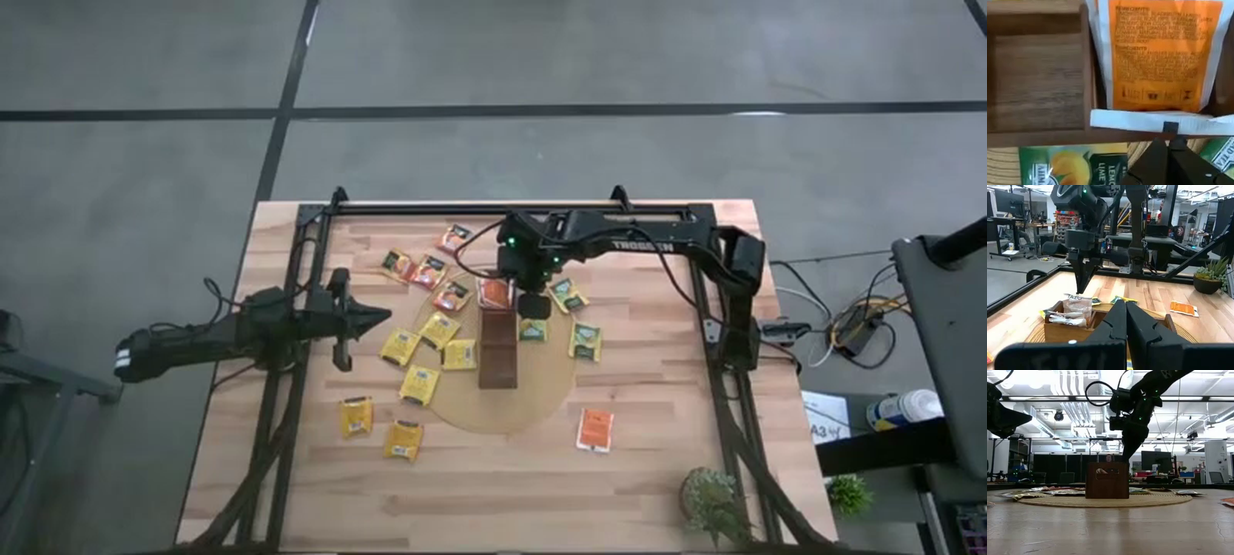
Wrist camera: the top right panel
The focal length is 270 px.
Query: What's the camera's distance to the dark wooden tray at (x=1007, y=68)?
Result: The depth is 195 millimeters.
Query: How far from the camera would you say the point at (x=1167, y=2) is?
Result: It's about 124 millimeters away.
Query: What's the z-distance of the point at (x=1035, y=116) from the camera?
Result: Depth: 192 millimeters.
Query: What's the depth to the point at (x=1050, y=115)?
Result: 191 millimeters.
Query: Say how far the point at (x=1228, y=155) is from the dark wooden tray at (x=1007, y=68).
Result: About 165 millimeters.
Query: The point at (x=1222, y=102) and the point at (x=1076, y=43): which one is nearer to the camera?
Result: The point at (x=1222, y=102), it seems.
